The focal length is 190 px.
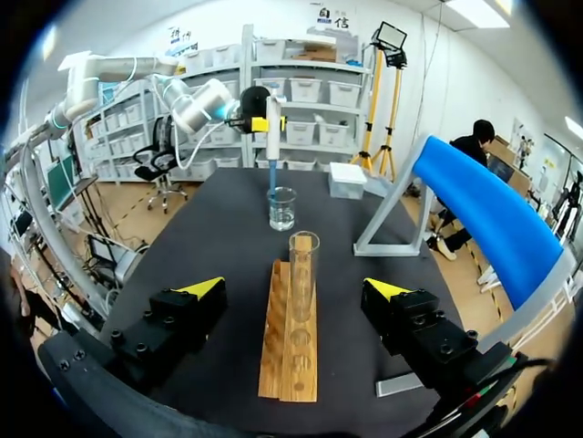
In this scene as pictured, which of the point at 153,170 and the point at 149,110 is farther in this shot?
the point at 149,110

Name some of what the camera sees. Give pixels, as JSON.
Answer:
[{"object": "tube", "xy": [303, 265]}]

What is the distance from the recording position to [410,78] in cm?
160.5

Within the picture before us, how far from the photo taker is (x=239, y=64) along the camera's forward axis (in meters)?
1.339

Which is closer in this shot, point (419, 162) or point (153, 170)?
point (419, 162)

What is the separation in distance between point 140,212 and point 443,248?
315.8 centimetres

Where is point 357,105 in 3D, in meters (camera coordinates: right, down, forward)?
(0.648, -1.118, 1.709)

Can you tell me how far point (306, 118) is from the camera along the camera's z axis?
1912 mm

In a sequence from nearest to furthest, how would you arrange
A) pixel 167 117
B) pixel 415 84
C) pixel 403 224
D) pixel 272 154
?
pixel 272 154 → pixel 403 224 → pixel 167 117 → pixel 415 84

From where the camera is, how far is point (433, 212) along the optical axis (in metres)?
1.894

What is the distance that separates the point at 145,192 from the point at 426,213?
2.899 metres

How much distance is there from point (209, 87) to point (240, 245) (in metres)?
0.438

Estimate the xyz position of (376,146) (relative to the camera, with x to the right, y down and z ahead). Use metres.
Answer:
(1.011, -0.824, 2.144)

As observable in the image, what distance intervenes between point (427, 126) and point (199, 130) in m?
2.790

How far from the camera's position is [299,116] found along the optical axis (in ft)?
6.465

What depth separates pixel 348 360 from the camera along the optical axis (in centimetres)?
21.0

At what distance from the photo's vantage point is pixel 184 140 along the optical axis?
1898 mm

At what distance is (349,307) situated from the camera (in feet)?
0.947
